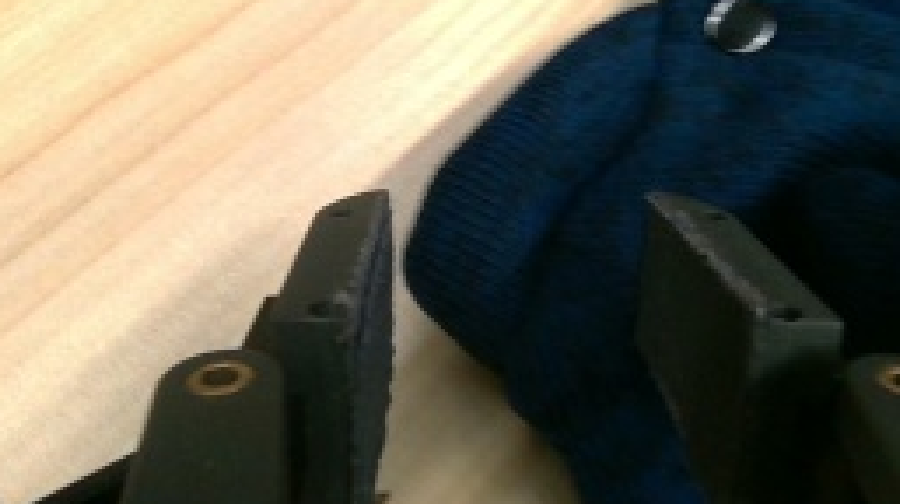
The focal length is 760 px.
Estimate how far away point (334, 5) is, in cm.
16.5
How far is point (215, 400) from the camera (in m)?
0.068
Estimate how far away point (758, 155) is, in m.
0.118
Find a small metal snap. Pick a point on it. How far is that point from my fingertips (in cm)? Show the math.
Where the fingertips would meet: at (516, 257), depth ≈ 11.4 cm
Small metal snap: at (740, 22), depth ≈ 14.3 cm
Ahead = object depth − fingertip depth = 14.3 − 11.4 = 2.9 cm
Right of the fingertips ≈ 4.5 cm
Down from the fingertips ≈ -4.2 cm
Distance = √(ahead² + right² + down²) = √(2.9² + 4.5² + (-4.2)²) = 6.8 cm
